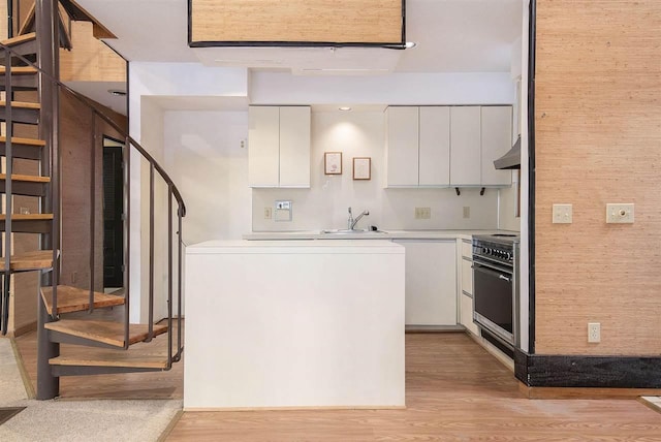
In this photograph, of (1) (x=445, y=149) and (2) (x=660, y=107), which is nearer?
(2) (x=660, y=107)

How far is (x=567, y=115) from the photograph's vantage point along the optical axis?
2.76 metres

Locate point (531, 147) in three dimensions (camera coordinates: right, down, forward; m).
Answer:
(1.27, -0.47, 2.77)

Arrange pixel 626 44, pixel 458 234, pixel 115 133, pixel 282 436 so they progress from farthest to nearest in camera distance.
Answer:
pixel 115 133, pixel 458 234, pixel 626 44, pixel 282 436

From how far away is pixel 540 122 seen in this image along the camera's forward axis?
2.76 metres

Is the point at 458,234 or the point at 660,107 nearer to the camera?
the point at 660,107

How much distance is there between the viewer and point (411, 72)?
4441mm

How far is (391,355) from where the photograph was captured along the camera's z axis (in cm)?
253

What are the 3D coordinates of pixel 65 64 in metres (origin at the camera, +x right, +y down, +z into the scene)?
(-2.57, -1.52, 4.26)

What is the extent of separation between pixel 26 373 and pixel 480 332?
350 cm

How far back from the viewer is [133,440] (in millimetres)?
2184

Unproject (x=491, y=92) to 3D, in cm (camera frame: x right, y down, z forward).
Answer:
(164, -131, 446)

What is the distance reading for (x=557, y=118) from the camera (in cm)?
276

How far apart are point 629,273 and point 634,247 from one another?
166mm

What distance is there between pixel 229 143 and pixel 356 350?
308cm

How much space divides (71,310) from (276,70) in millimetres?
2888

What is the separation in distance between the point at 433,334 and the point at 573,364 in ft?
5.21

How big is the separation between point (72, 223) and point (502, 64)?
496 cm

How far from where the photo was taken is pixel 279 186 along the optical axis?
451 centimetres

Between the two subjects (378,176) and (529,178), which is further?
(378,176)

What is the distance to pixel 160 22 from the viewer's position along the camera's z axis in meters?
3.21

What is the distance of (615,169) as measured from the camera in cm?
277

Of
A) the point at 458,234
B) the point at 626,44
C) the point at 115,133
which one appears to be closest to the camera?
the point at 626,44
